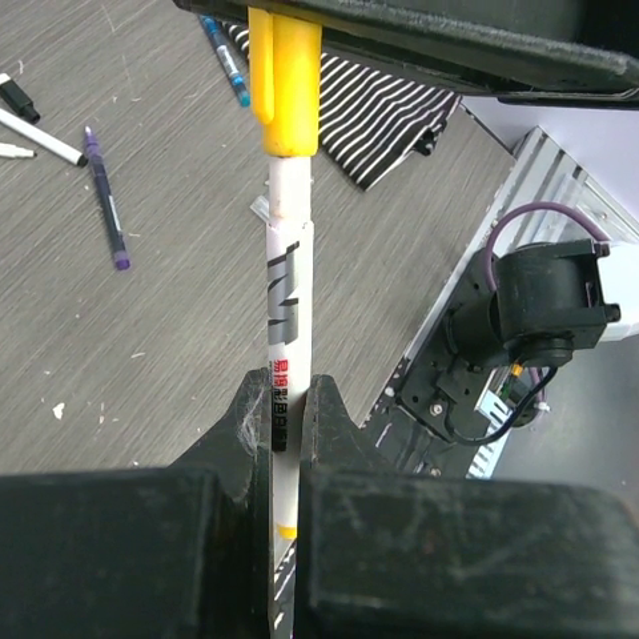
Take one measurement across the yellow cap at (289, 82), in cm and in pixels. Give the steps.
Physical span ~ 1.3 cm
Edges: (250, 82), (318, 82)
Apparent span = 318 - 250 = 68 px
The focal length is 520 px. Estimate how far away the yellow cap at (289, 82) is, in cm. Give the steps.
Depth = focal length * physical span / apparent span = 520 * 1.3 / 68 = 9.9 cm
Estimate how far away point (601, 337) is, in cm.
36.6
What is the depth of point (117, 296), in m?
0.386
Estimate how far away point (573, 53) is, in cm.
8.5
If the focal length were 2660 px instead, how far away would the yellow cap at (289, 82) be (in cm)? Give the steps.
Depth = focal length * physical span / apparent span = 2660 * 1.3 / 68 = 50.9 cm
